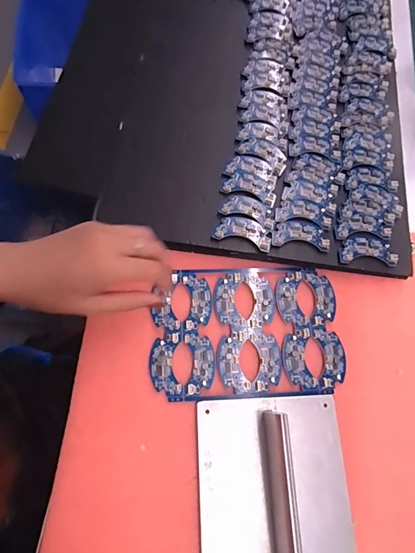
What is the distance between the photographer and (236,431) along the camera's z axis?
0.339 meters

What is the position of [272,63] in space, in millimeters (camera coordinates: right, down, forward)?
(91, -296, 486)

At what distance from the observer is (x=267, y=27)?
0.512m

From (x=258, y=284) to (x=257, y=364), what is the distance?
0.088 metres

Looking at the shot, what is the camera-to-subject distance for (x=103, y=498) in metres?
0.318

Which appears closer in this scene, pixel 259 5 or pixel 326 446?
pixel 326 446

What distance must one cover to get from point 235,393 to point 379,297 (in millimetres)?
201

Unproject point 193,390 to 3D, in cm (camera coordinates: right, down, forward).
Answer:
(-1.4, 11.5, 35.2)

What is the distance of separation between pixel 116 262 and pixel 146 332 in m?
0.119

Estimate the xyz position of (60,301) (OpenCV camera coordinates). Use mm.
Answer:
(-117, 20, 277)

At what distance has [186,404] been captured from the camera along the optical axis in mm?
349

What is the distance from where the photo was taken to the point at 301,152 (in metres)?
0.439

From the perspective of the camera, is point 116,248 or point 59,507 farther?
point 59,507

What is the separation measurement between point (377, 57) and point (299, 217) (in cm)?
30.6

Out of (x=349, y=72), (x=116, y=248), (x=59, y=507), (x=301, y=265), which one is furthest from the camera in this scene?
(x=349, y=72)

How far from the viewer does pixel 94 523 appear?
30.8 cm

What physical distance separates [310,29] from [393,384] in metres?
0.504

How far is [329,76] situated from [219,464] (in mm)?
507

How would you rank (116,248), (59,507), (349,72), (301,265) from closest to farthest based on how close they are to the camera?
(116,248)
(59,507)
(301,265)
(349,72)

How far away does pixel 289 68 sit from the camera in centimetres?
48.6

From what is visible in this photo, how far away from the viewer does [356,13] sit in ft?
1.757

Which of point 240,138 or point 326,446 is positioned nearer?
point 326,446

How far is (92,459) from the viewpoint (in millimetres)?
330
